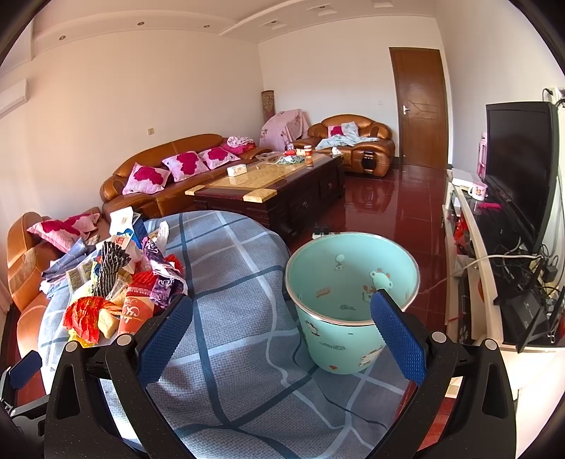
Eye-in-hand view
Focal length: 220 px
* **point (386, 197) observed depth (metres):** 2.03
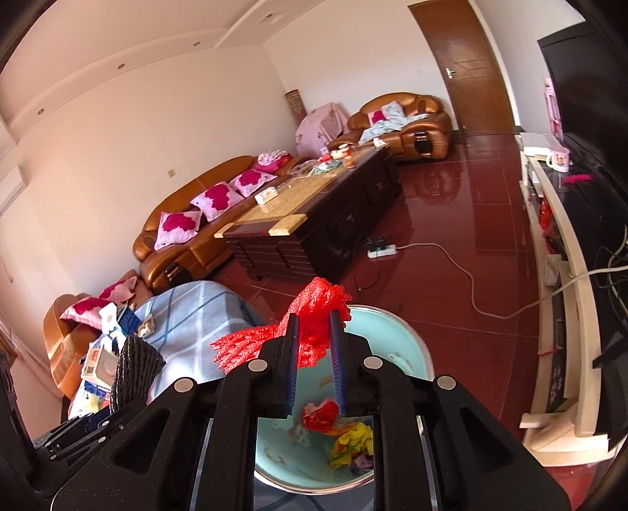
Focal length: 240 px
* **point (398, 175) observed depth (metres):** 1.86
